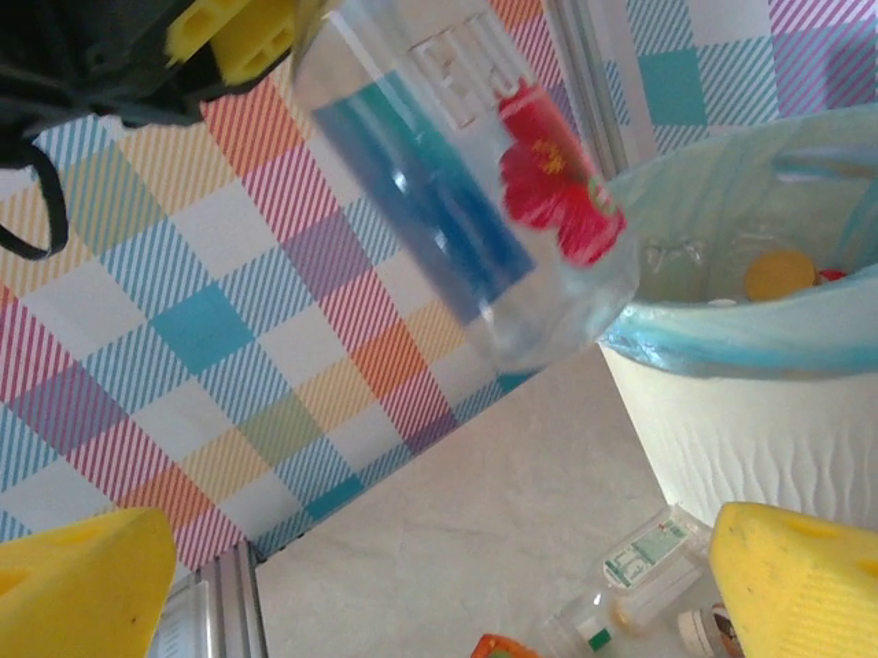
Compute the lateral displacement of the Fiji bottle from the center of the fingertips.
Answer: 0.005 meters left
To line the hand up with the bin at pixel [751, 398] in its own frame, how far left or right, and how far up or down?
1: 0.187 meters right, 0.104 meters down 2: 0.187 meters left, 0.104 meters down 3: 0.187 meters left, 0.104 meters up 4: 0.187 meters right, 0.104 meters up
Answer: 1
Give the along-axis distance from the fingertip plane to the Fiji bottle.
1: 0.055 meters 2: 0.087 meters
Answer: 2
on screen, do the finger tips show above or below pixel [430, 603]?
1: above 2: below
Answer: 1
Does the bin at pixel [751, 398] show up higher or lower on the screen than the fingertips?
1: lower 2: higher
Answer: 2
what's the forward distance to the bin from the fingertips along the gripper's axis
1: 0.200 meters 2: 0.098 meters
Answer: 1
